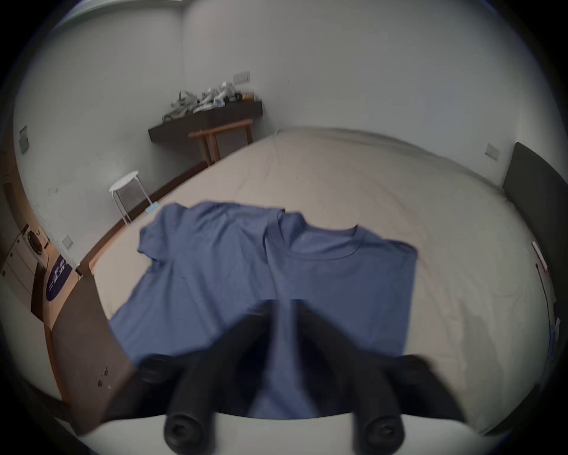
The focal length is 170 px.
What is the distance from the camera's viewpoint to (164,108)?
109.1cm

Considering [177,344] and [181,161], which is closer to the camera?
[177,344]

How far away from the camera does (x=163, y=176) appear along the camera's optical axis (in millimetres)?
1409

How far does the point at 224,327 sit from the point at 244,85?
5.440ft

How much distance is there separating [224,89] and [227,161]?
764 millimetres

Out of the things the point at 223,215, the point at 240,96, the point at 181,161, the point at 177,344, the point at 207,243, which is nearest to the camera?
the point at 177,344

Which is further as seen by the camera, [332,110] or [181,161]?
[181,161]

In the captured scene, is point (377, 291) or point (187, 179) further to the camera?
point (187, 179)

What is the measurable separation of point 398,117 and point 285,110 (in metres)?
0.873

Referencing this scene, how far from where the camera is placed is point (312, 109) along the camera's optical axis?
42.06 inches

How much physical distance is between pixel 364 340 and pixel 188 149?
83.21 inches

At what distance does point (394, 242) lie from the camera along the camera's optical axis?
0.281 metres

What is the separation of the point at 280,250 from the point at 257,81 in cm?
148.0

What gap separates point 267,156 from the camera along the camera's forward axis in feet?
2.150

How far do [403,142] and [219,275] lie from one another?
1.334 metres

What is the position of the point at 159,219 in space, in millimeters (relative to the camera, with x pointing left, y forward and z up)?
(322, 356, 22)

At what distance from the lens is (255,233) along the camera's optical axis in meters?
0.310

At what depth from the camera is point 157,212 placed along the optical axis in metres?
0.381

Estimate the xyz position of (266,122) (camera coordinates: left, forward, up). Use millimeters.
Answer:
(153, 1279, 926)

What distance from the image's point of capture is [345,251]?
278 millimetres

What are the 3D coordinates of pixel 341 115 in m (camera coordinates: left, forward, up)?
(-0.422, 1.015, 0.835)

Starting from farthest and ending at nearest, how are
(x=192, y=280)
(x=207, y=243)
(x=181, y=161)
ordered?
(x=181, y=161), (x=207, y=243), (x=192, y=280)

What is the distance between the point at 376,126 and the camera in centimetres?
95.1
